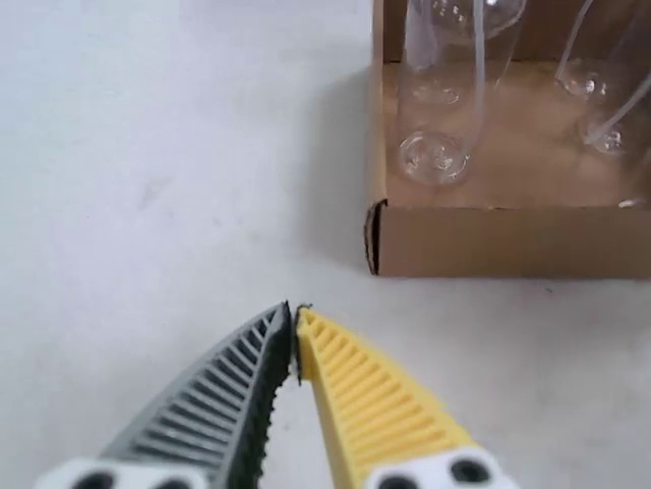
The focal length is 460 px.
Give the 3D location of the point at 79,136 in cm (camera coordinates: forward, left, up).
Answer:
(28.0, 15.0, 6.6)

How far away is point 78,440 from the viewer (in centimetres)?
17.5

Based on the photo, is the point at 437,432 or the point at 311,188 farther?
the point at 311,188

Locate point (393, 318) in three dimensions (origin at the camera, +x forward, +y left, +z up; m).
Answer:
(0.197, -0.028, -0.032)

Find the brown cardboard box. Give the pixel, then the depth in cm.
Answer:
(509, 239), 17.9 cm

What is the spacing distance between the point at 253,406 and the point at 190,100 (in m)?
0.247

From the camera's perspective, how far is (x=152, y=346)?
0.195 meters

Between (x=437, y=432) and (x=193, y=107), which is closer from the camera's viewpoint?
(x=437, y=432)

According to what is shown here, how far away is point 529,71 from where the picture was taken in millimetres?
286

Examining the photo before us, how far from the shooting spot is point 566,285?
0.201 meters

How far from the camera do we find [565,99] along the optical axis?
27.1 centimetres

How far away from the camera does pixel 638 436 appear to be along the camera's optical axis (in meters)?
0.163

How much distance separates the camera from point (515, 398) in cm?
17.4

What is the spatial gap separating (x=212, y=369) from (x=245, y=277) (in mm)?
114

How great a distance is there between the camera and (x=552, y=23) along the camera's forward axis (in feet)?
0.864

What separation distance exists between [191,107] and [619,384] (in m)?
0.267

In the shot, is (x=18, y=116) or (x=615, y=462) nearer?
(x=615, y=462)

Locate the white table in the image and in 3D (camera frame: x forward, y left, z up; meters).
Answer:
(154,153), at (0.267, 0.100, 0.053)

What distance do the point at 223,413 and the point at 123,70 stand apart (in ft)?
0.989
